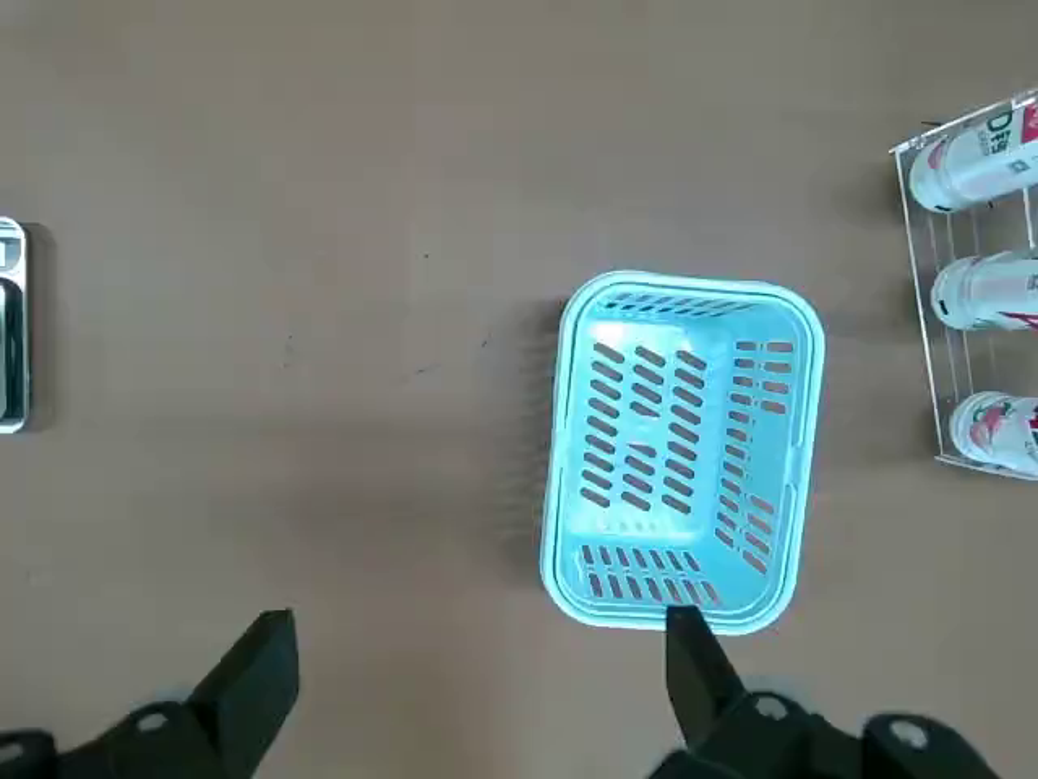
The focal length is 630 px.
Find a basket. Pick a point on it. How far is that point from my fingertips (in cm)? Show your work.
Where the fingertips would meet: pixel (486, 612), depth ≈ 15.6 cm
Basket: pixel (690, 377), depth ≈ 60.6 cm
Ahead = object depth - fingertip depth = 60.6 - 15.6 = 45.0 cm
Right of the fingertips ≈ 17.2 cm
Down from the fingertips ≈ -6.9 cm
Straight-line distance = √(ahead² + right² + down²) = √(45.0² + 17.2² + (-6.9)²) = 48.7 cm
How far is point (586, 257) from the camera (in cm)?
61.3
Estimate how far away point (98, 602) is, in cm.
63.2
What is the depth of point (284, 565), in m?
0.63
